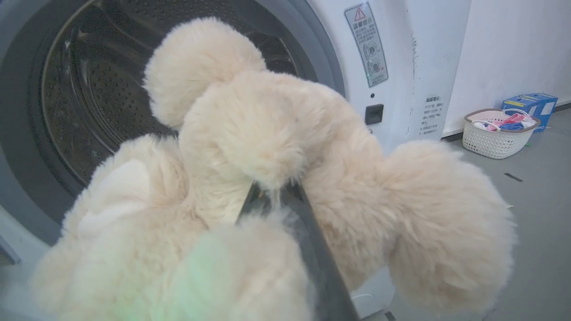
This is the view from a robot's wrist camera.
pixel <463, 137> depth value = 1029 mm.
camera range to pixel <390, 296> = 439 mm.
measured depth of pixel <354, 83> = 228 mm.
camera depth of pixel <477, 113> = 1062 mm.
front-most of pixel <499, 94>, pixel <321, 45> = Pixel <321, 45>.
pixel <382, 129> z distance from camera = 262 mm.
